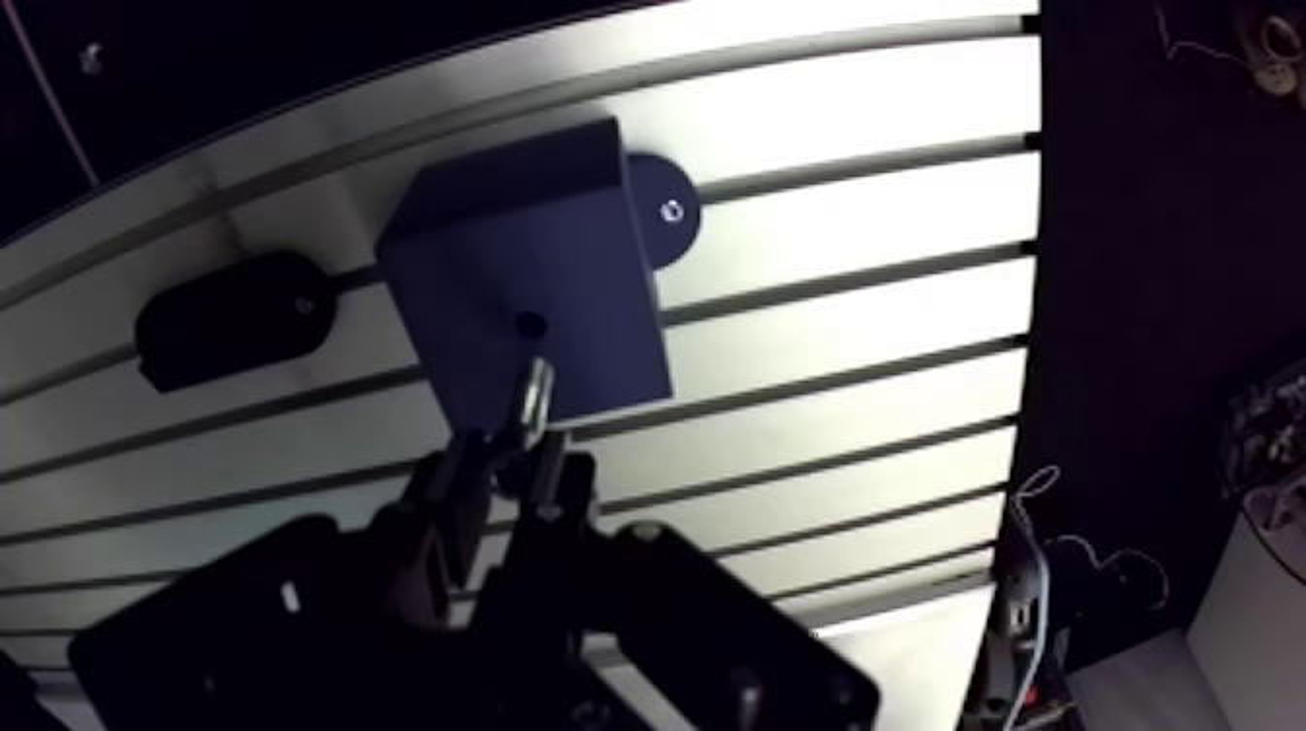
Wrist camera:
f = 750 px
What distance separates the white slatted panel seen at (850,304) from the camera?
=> Around 30.5 cm
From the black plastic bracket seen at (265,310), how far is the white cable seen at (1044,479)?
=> Around 193.1 cm
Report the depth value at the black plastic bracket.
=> Around 27.1 cm
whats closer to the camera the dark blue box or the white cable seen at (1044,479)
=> The dark blue box
